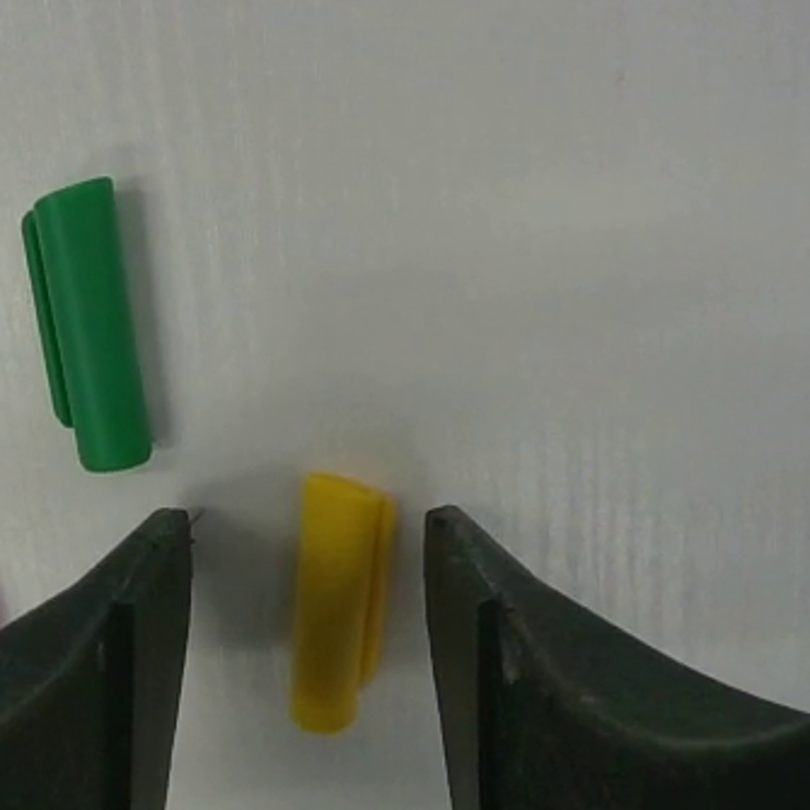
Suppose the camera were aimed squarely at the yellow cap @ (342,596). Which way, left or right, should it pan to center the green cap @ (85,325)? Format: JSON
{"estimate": "left"}

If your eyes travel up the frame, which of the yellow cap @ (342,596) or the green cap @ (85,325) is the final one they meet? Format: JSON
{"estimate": "the green cap"}

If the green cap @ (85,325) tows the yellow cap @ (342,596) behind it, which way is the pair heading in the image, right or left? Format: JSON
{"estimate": "left"}

